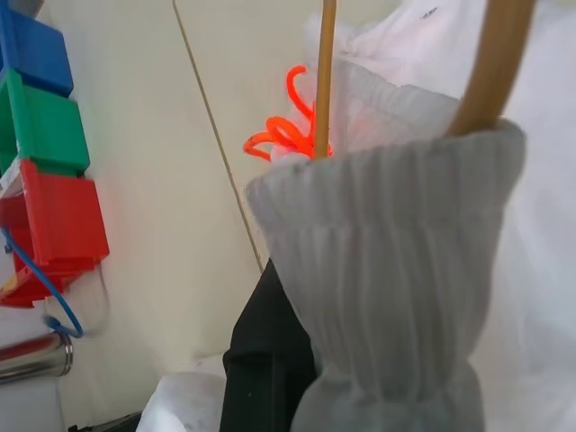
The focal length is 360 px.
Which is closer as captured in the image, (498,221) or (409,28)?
(498,221)

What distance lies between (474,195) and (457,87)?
14.7 centimetres

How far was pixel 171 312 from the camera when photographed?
34.6 centimetres

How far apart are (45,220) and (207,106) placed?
214 millimetres

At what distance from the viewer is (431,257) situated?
0.074 m

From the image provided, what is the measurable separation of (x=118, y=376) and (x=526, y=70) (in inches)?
18.43

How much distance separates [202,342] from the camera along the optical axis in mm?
319

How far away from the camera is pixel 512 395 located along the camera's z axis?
0.606ft

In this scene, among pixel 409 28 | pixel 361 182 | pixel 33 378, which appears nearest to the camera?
pixel 361 182

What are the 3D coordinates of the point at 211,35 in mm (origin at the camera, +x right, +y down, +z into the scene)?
(-69, -163, 314)

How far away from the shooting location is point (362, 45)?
0.227 m

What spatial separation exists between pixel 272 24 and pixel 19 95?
1.070 ft

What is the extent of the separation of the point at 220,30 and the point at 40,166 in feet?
0.858

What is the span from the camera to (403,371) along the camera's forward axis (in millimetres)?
70

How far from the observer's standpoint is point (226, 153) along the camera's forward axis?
0.992 feet

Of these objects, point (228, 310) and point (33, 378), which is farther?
point (33, 378)

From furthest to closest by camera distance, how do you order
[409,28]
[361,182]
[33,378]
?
1. [33,378]
2. [409,28]
3. [361,182]

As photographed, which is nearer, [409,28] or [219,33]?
[409,28]

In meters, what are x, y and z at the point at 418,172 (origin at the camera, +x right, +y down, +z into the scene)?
(0.027, -0.009, 0.072)

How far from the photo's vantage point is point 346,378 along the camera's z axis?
0.072 meters

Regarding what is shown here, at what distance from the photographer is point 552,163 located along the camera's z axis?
174 mm

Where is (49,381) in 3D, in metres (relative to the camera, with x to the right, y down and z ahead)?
(-0.318, 0.219, 0.466)
